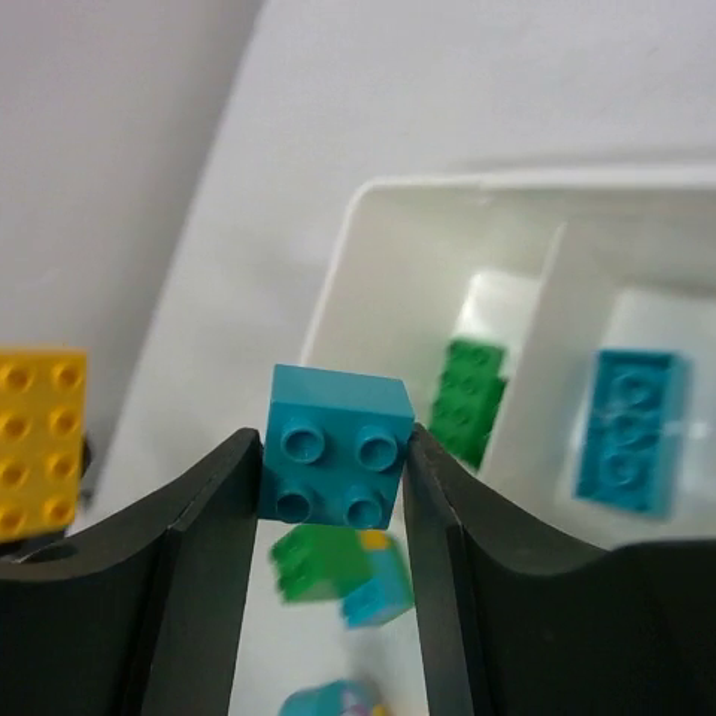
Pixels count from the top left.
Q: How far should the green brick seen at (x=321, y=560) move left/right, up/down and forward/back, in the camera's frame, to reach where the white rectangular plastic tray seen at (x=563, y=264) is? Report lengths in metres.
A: right: 0.099, up: 0.137, back: 0.059
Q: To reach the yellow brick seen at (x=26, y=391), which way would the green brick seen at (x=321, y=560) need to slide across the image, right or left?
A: left
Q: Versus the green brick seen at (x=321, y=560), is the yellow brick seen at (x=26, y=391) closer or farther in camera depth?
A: closer
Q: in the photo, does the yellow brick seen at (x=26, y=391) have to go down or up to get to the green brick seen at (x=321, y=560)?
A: down
